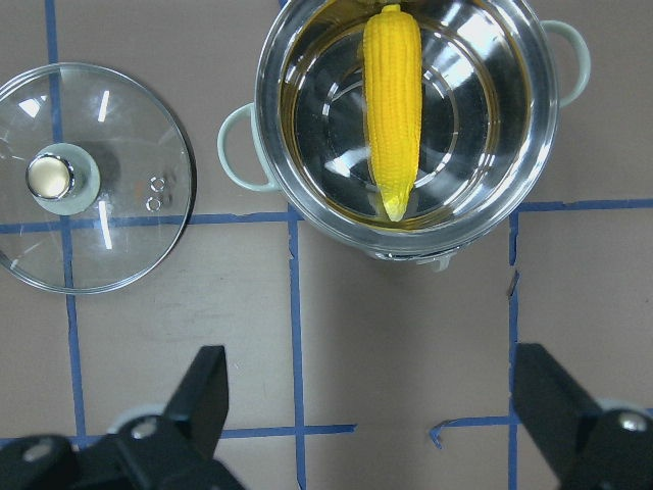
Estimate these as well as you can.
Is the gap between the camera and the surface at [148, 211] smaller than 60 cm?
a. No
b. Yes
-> b
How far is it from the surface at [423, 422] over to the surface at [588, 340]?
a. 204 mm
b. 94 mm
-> a
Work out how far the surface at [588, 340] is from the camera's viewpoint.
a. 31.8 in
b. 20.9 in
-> b
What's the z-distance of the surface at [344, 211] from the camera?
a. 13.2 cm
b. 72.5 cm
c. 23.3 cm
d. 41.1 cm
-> d
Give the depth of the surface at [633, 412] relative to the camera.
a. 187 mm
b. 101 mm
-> b
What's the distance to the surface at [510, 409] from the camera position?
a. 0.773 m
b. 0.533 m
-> b
